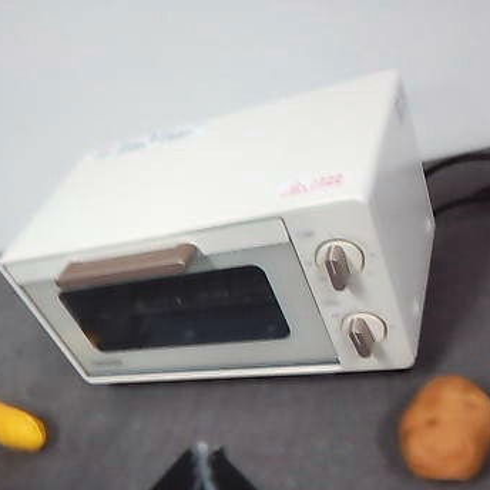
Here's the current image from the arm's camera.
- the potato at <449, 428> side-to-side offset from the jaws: right 17.5 cm
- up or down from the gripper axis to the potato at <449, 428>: down
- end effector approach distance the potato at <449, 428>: 29.5 cm
